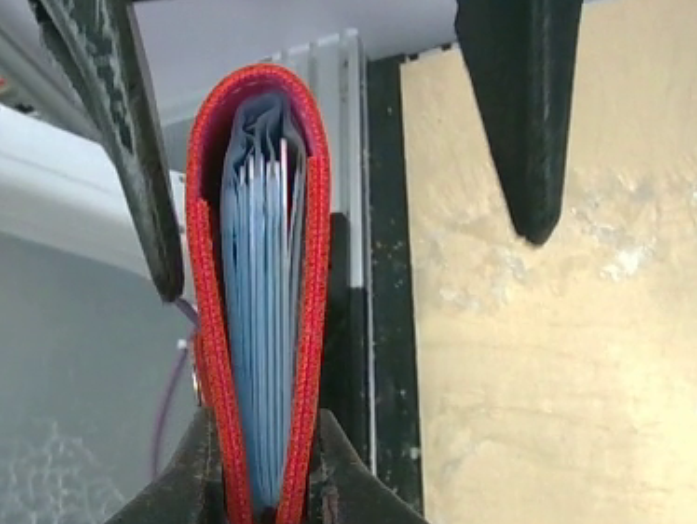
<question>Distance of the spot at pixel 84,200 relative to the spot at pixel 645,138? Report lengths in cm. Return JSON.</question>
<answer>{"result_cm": 39.4}</answer>
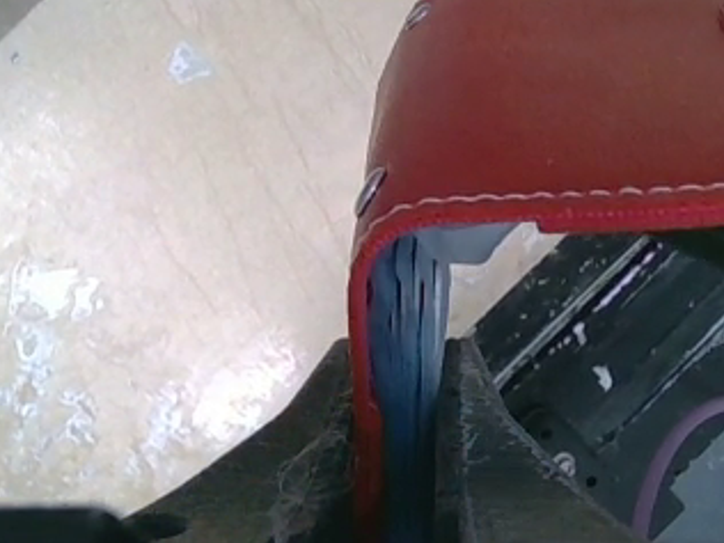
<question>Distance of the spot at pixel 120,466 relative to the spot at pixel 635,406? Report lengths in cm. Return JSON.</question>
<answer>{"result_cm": 25.4}</answer>
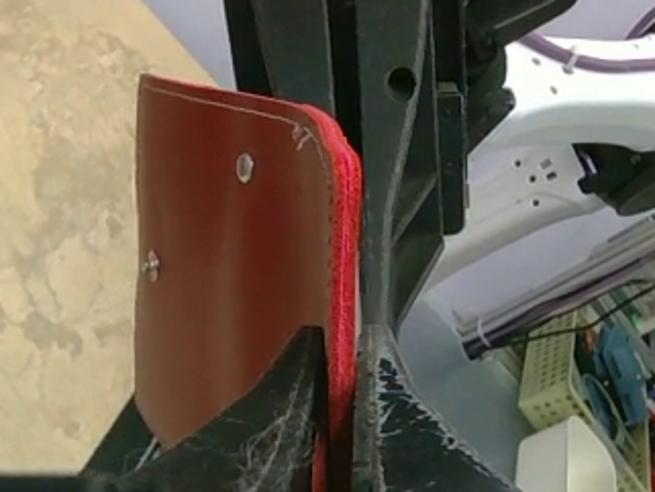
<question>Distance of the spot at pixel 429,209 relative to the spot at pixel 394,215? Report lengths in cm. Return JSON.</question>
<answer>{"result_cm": 3.1}</answer>
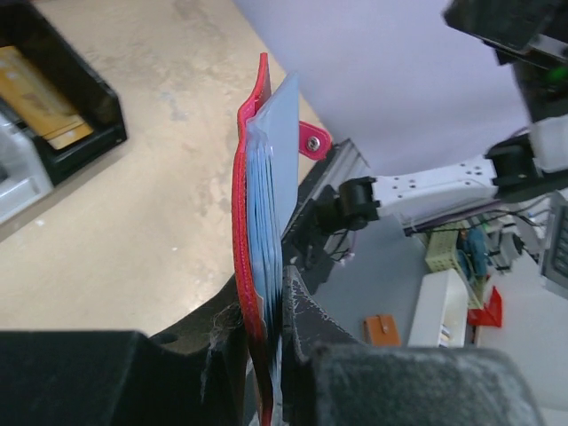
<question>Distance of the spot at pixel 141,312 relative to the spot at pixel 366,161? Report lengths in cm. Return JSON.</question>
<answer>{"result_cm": 69.2}</answer>
